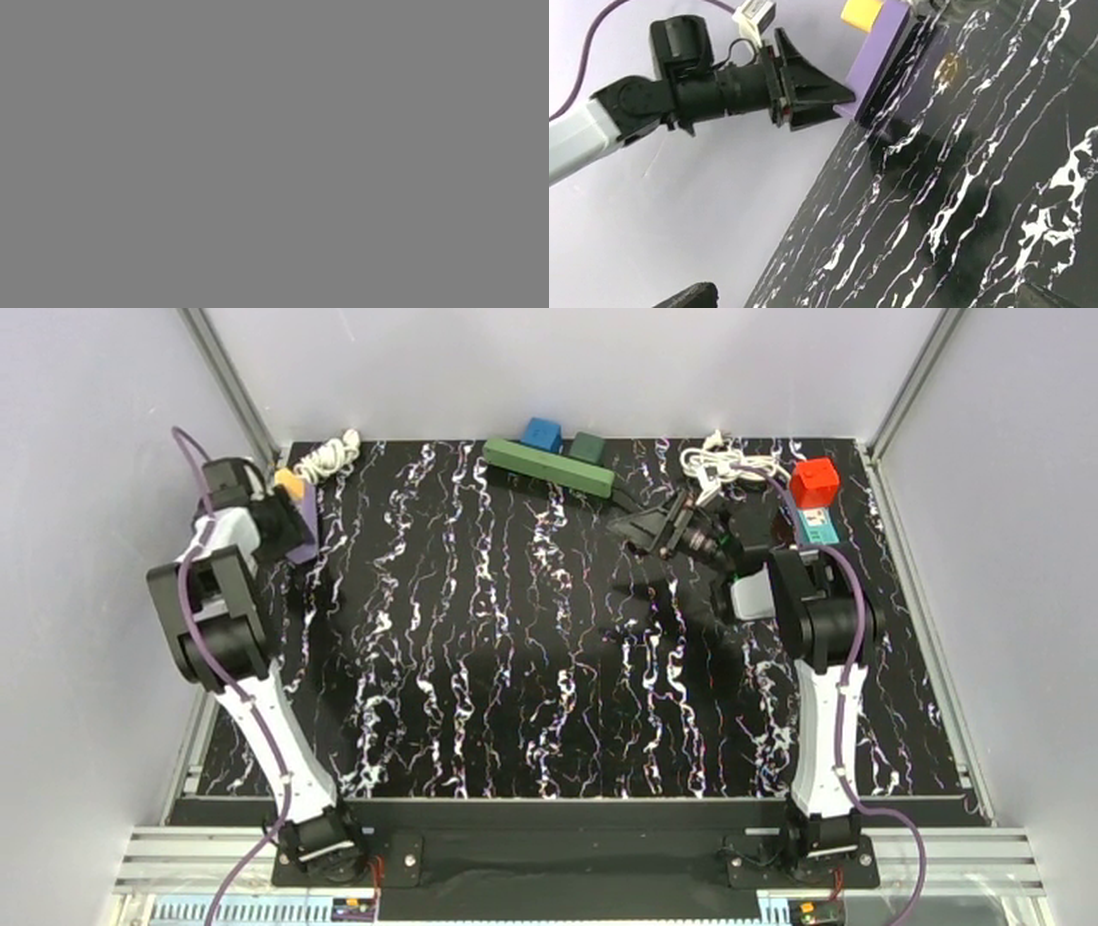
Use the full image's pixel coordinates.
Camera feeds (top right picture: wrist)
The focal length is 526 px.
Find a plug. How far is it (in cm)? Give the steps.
Position in the image: (863, 7)
Opposite edges: (845, 2), (875, 16)
Size in pixels = √((875 - 845)² + (16 - 2)²) = 33 px
Actual size ≈ 4.3 cm
Depth = focal length · actual size / size in pixels = 526 · 4.3 / 33 = 68.5 cm
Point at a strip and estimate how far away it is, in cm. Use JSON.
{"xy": [885, 47], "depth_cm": 65.1}
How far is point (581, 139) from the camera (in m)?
0.52
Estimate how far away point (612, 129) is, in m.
0.54
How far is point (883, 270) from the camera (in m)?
0.43
